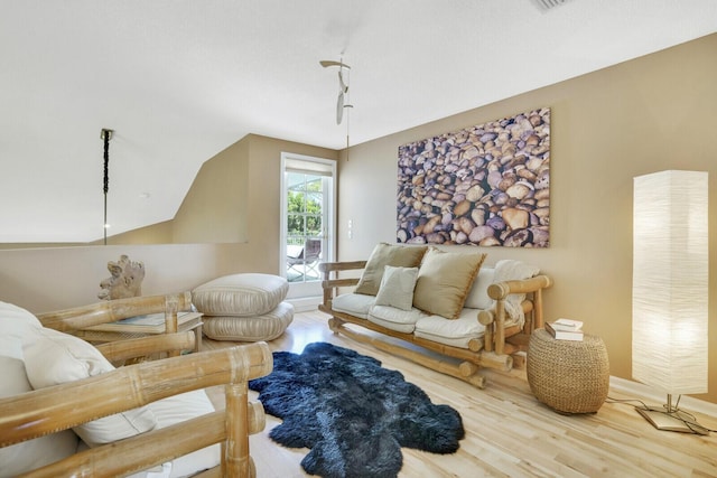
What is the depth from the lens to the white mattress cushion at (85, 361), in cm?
82.8
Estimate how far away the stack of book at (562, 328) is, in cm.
211.4
